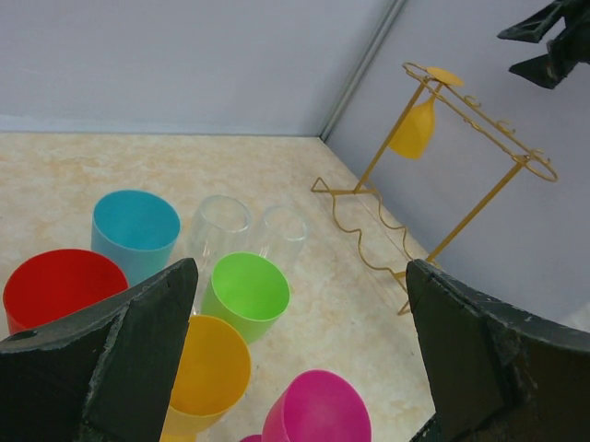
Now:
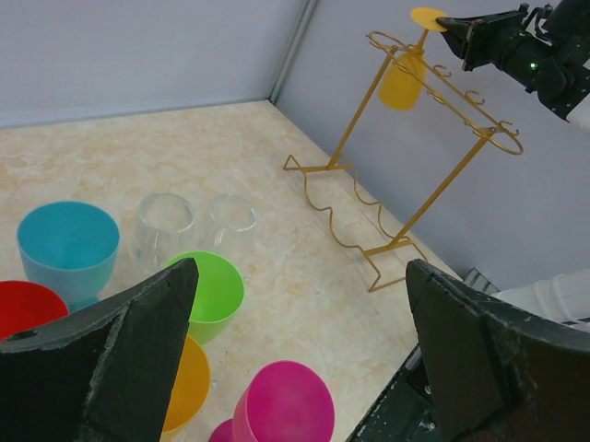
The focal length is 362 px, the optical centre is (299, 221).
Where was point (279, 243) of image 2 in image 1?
[319, 269]
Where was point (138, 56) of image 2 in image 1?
[209, 83]
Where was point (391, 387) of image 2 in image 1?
[423, 434]
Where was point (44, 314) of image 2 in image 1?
[104, 287]
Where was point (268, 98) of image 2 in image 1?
[319, 135]
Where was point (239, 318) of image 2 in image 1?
[273, 335]
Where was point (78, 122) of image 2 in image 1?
[148, 135]
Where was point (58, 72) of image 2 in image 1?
[139, 90]
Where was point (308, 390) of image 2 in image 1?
[344, 407]
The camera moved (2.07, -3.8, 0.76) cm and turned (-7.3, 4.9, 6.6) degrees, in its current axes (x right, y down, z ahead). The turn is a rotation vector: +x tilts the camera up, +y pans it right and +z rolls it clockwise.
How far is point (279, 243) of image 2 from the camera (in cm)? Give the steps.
Same point in image 1: (319, 269)
Lens distortion: small
With the camera's turn undone = (319, 269) rotated by (7.3, -4.9, -6.6) degrees = (291, 222)
Disparity in y = 222 − 243 = -21 px
Pixels from centre = 222 − 221 = 1 px
Depth = (focal length × move down − pixels from centre × move ahead) ÷ disparity = (362 × (-3.8) − 1 × 0.76) ÷ (-21) = (-1375.6 − 0.76) ÷ (-21) = -1376.36 ÷ (-21) = 65.5 cm
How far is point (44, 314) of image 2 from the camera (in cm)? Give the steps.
Same point in image 1: (104, 287)
Lens distortion: small
With the camera's turn undone = (104, 287) rotated by (7.3, -4.9, -6.6) degrees = (73, 267)
Disparity in y = 267 − 314 = -47 px
Pixels from centre = 267 − 221 = 46 px
Depth = (focal length × move down − pixels from centre × move ahead) ÷ disparity = (362 × (-3.8) − 46 × 0.76) ÷ (-47) = (-1375.6 − 34.96) ÷ (-47) = -1410.56 ÷ (-47) = 30.0 cm
